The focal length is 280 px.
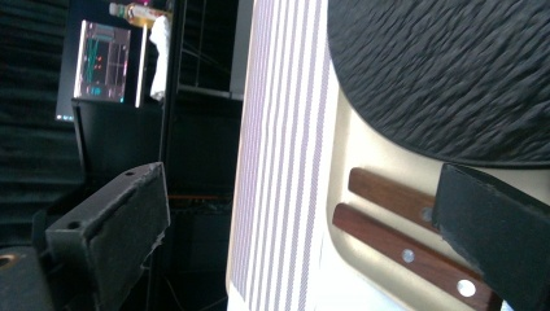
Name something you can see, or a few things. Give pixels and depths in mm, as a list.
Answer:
- lit glowing monitor screen [104, 61]: 1354 mm

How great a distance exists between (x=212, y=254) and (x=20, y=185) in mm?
1200

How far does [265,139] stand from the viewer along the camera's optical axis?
0.339 metres

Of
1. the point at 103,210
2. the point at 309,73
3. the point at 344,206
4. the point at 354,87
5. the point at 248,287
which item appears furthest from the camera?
the point at 248,287

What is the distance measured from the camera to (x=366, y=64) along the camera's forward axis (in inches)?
6.08

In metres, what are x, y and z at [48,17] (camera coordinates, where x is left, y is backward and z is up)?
(1.252, -1.547, 0.766)

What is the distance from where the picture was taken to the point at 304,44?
268mm

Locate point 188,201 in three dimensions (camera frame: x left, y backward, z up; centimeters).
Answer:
(49.8, -162.5, -26.4)

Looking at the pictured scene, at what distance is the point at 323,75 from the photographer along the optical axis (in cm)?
23.3

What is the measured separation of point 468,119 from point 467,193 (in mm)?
40

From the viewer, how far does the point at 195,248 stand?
1280mm

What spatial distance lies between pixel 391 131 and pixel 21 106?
2.045m

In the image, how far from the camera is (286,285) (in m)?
0.266

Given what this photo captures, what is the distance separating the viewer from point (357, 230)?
0.165m

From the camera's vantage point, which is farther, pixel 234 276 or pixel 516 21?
pixel 234 276

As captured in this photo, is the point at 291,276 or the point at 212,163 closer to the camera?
the point at 291,276

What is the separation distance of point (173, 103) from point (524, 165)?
1.060 metres

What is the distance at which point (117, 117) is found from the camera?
1277 mm
